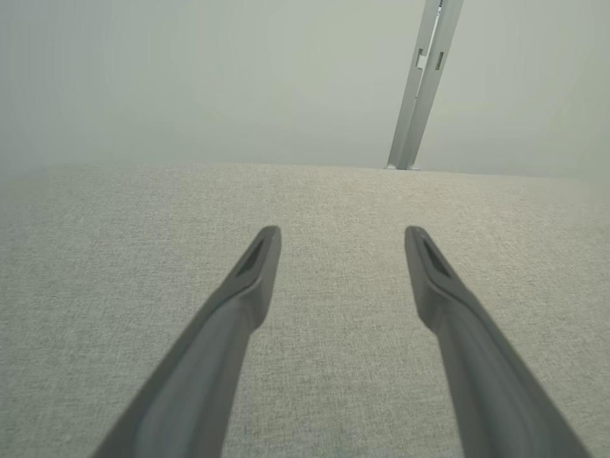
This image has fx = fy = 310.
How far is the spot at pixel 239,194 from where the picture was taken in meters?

0.333 m

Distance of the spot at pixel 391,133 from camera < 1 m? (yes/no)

yes

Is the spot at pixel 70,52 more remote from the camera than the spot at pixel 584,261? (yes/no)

yes

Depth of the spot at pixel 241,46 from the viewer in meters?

0.572 m

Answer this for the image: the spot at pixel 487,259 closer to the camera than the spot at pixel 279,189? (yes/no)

yes

